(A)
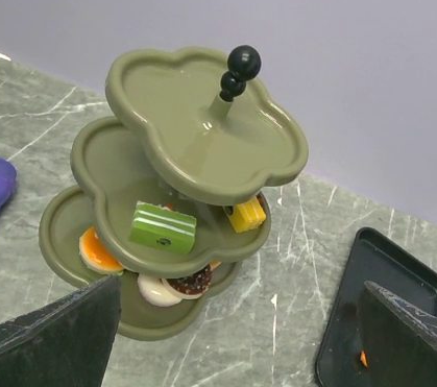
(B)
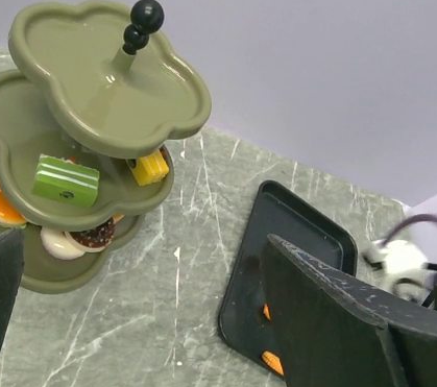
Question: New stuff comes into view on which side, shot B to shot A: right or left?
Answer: Left.

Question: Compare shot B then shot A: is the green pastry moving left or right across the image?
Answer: Right.

